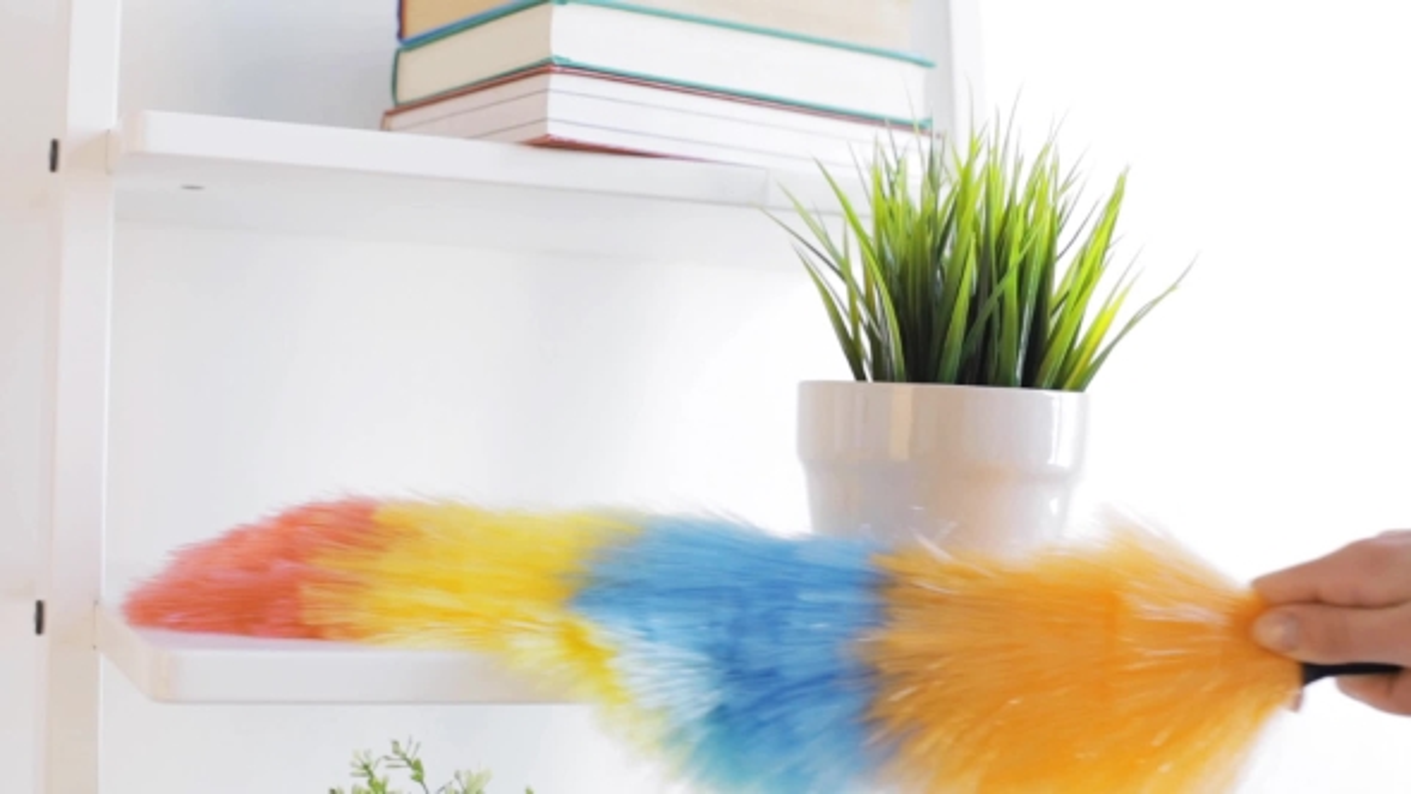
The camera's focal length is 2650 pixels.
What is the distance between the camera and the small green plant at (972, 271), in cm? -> I'd say 114.3 centimeters.
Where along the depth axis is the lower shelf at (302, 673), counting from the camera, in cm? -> The depth is 106.7 centimeters.
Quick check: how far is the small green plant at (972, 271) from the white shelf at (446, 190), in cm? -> About 25.0 centimeters, straight-line.
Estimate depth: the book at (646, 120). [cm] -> Looks like 121.5 centimeters.
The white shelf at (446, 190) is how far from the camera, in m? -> Around 1.218 meters.
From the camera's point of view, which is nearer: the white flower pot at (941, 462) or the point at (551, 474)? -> The white flower pot at (941, 462).
